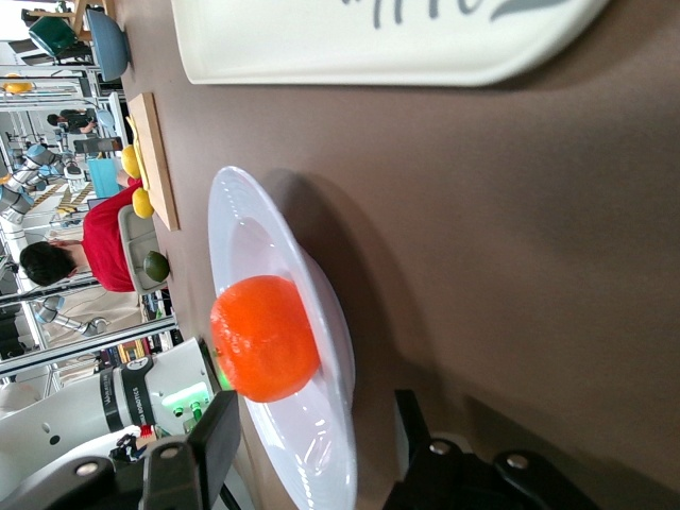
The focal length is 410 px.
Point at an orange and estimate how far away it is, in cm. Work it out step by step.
Location: (267, 338)
Endpoints: (243, 280), (282, 397)
Size in pixels = sqrt((282 - 243)^2 + (397 - 280)^2) = 123 px
Real size: about 6.9 cm
Depth = focal length * real size / size in pixels = 410 * 6.9 / 123 = 23.0 cm
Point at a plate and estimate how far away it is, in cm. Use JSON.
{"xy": [242, 218], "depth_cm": 25.4}
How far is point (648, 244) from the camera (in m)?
0.087
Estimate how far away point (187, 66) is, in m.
0.353
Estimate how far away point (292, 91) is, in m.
0.219
